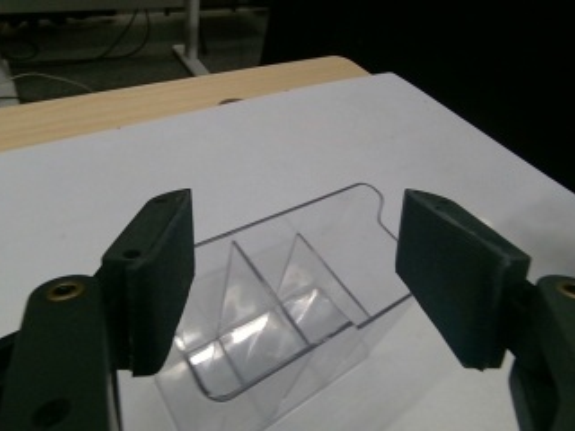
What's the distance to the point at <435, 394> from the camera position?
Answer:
roughly 24.7 centimetres
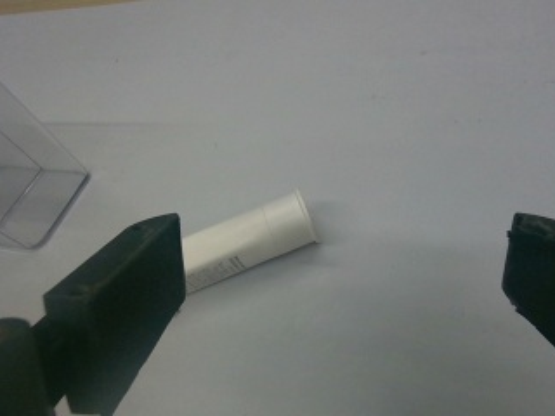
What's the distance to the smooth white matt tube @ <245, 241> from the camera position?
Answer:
roughly 16.5 centimetres
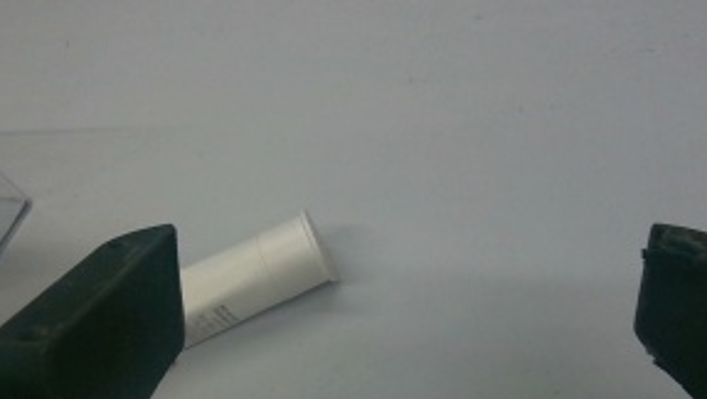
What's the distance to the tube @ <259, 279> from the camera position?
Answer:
roughly 17.2 centimetres
